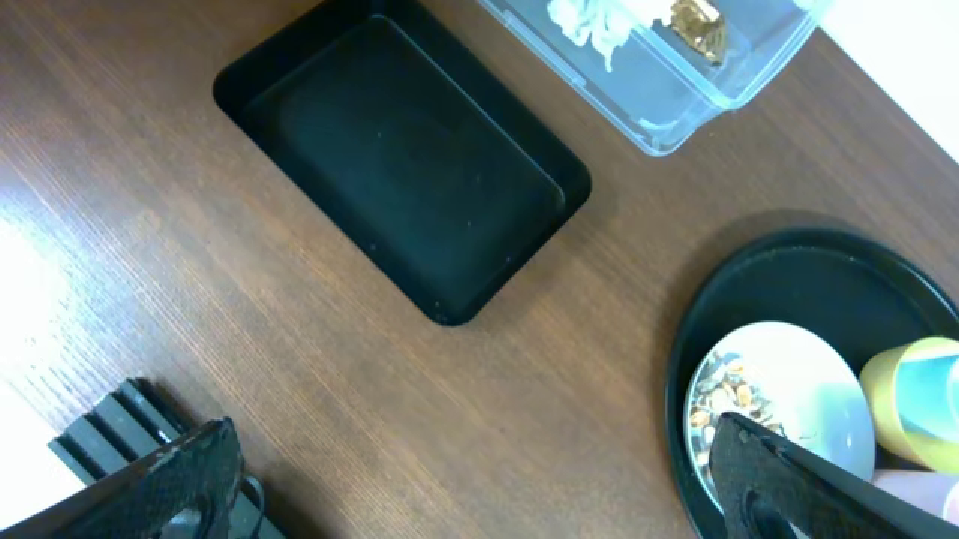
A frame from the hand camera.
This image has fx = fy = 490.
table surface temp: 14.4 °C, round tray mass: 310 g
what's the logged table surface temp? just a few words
14.4 °C

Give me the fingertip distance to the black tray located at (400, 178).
Roughly 13.7 inches.

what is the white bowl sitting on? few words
The round black tray.

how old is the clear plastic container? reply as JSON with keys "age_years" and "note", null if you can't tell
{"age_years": null, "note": "can't tell the container's age from a photo"}

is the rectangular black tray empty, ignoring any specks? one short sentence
Yes, the rectangular black tray is empty.

